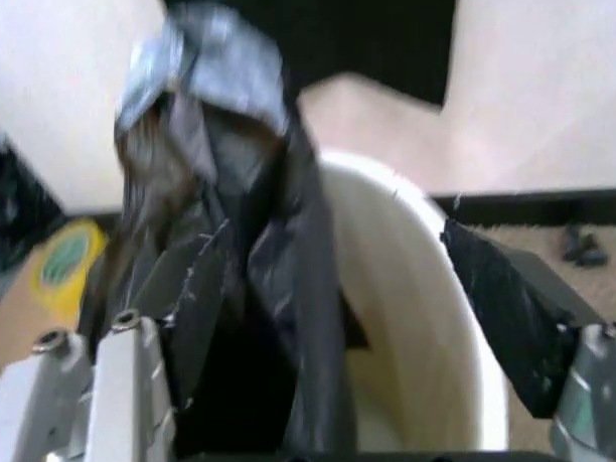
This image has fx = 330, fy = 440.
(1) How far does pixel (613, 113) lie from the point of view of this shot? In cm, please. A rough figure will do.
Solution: Looks like 39cm.
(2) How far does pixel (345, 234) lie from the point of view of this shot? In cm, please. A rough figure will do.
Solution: Looks like 28cm.
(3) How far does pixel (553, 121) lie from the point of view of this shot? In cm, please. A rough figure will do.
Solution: Looks like 41cm.
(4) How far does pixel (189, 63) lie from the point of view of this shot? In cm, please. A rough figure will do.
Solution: Looks like 23cm.
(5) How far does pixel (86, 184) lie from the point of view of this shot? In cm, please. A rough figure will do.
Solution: Looks like 64cm.
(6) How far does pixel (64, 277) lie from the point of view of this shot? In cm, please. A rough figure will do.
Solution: Looks like 54cm.
